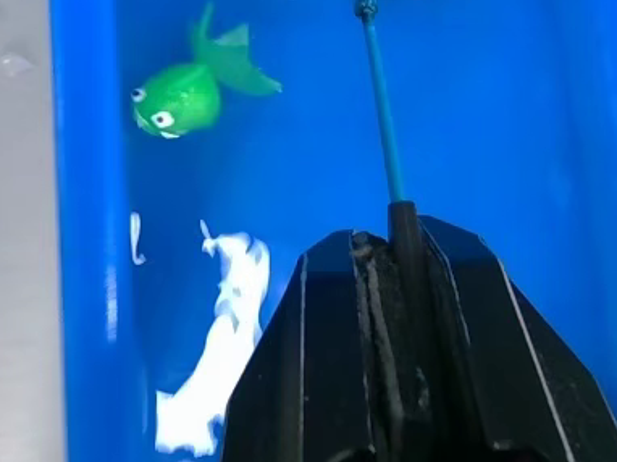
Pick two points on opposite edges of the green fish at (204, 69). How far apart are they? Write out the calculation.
True size ≈ 3.4 cm
Edges: (134, 109), (248, 45)
Size in pixels = √((248 - 134)² + (109 - 45)²) = 131 px
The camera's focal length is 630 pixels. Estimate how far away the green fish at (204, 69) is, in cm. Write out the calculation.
Depth = focal length · true size / size in pixels = 630 · 3.4 / 131 = 16.4 cm
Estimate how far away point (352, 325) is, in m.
0.066
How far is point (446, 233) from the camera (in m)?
0.082
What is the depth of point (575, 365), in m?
0.064
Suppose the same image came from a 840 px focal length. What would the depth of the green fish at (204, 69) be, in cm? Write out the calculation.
Depth = focal length · true size / size in pixels = 840 · 3.4 / 131 = 21.8 cm
